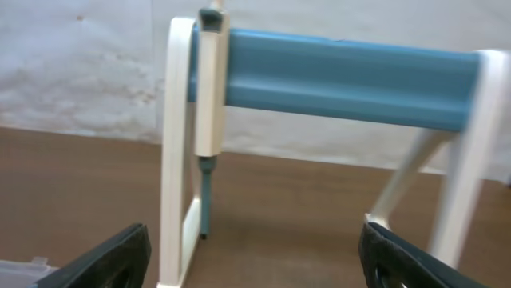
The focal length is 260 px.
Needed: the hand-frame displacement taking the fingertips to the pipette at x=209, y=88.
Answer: Left 1.7 inches / up 0.3 inches / forward 6.1 inches
